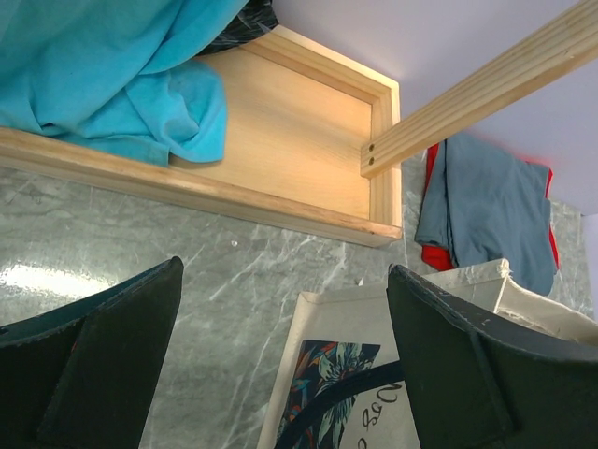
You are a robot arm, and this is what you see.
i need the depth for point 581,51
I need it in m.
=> 0.279
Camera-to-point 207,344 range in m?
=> 0.372
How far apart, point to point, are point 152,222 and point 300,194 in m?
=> 0.178
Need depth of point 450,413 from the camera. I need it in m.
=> 0.086
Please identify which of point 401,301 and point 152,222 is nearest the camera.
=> point 401,301
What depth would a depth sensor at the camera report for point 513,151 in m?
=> 0.640
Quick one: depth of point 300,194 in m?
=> 0.459
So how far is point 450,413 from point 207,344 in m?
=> 0.322
